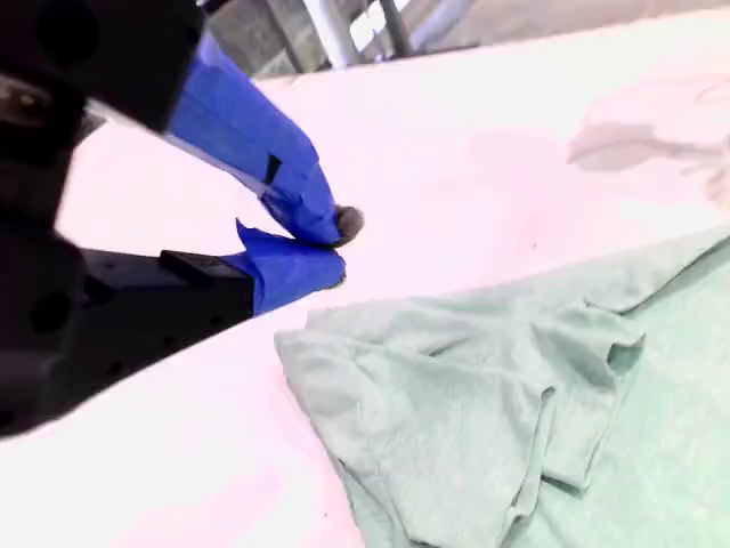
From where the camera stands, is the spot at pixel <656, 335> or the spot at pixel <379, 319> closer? spot at pixel <656, 335>
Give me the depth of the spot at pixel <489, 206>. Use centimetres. 24.7
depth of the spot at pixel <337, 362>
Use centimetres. 22.1
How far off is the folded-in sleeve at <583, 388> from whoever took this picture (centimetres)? 16.8
